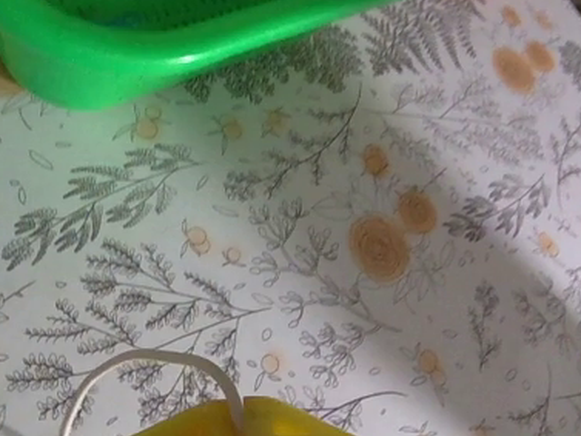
Between pixel (191, 116) and pixel (392, 96), the more distant from the lens is pixel (392, 96).
The estimated depth of pixel (247, 70) from the camera is 341 mm.
In this image, the depth of pixel (99, 125) is roughly 284 mm.
Looking through the camera, pixel (113, 372) is about 245 mm away.
Measured in 3D, the distance from pixel (298, 2) to pixel (392, 96) is 166 mm.
The Euclidean distance from pixel (113, 372) to pixel (208, 330) measures 48 mm.
From pixel (247, 70) to pixel (191, 116) it is 51 mm.
Pixel (208, 330) lies at roughly 273 mm from the camera.
